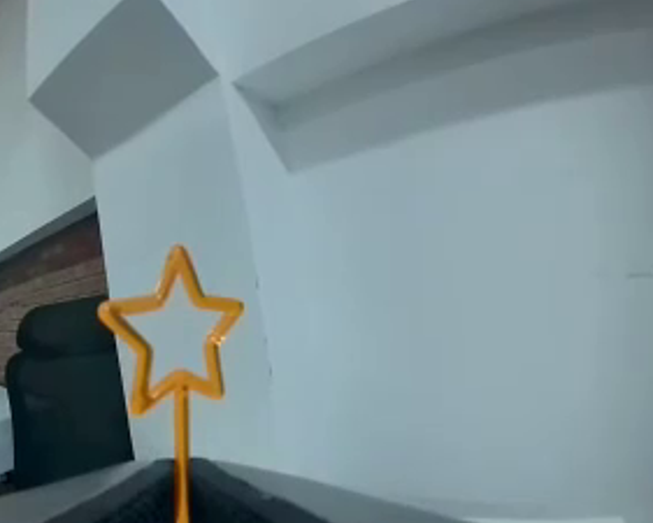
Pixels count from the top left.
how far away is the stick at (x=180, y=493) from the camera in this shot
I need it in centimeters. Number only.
8.6
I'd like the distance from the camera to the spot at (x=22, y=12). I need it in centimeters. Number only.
93.8
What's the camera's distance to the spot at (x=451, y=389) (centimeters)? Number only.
62.2
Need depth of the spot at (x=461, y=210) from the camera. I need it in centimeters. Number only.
61.9
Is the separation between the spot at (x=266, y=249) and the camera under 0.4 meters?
no
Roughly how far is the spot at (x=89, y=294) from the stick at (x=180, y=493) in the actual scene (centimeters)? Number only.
115.6
